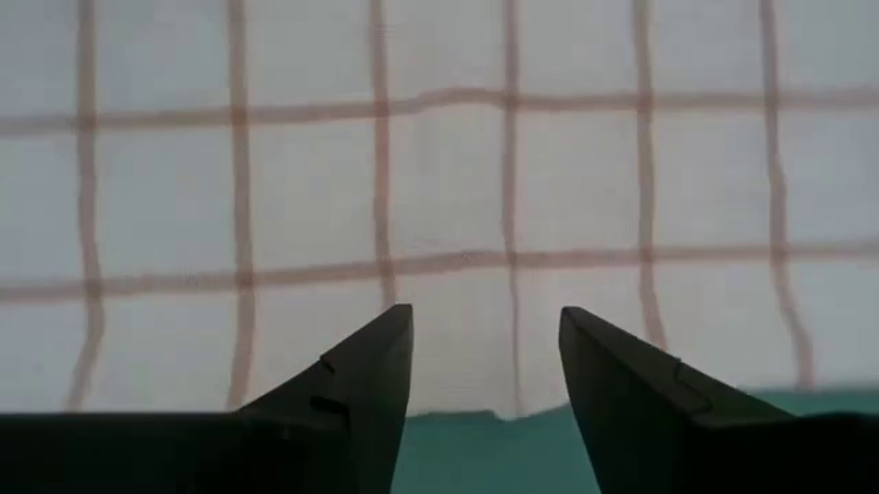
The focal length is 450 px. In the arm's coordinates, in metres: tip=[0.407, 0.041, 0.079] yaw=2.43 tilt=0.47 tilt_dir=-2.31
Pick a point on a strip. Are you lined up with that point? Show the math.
Strip: pixel (87, 206)
Going straight down, the gripper lands at: (470, 314)
Error right in the image ≈ -0.157 m
Error up in the image ≈ 0.044 m
Image right, in the arm's axes = (cos(yaw), sin(yaw)) = (cos(2.43), sin(2.43)) = (-0.757, 0.653)
Image up, in the arm's axes = (-sin(yaw), cos(yaw)) = (-0.653, -0.757)
Move = error right × image right + error up × image up = -0.157 × (-0.757, 0.653) + 0.044 × (-0.653, -0.757) = (0.090, -0.136) m
New position = tip + move = (0.407, 0.041) + (0.090, -0.136) = (0.497, -0.095) m
Distance to move = √(0.090² + (-0.136)²) = 0.163 m
Lined up (within 0.02 m)? 0.163 ≥ 0.02, so no
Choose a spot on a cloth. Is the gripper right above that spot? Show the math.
Cloth: pixel (291, 163)
Going straight down, the gripper lands at: (470, 314)
Error right in the image ≈ -0.074 m
Error up in the image ≈ 0.061 m
Image right, in the arm's axes = (cos(yaw), sin(yaw)) = (cos(2.43), sin(2.43)) = (-0.757, 0.653)
Image up, in the arm's axes = (-sin(yaw), cos(yaw)) = (-0.653, -0.757)
Move = error right × image right + error up × image up = -0.074 × (-0.757, 0.653) + 0.061 × (-0.653, -0.757) = (0.016, -0.094) m
New position = tip + move = (0.407, 0.041) + (0.016, -0.094) = (0.423, -0.053) m
Distance to move = √(0.016² + (-0.094)²) = 0.095 m
Lined up (within 0.02 m)? 0.095 ≥ 0.02, so no
